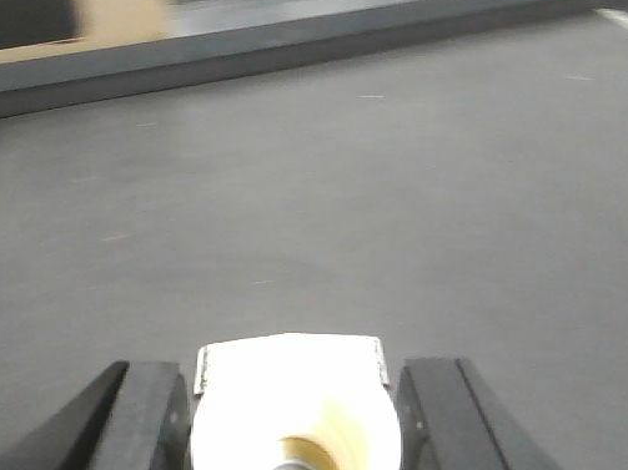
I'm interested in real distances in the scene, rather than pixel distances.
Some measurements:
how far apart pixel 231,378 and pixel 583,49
101.9 cm
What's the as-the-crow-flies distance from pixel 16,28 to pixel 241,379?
78.0 cm
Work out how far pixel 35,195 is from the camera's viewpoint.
71.0 cm
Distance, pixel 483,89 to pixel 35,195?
61.7 cm
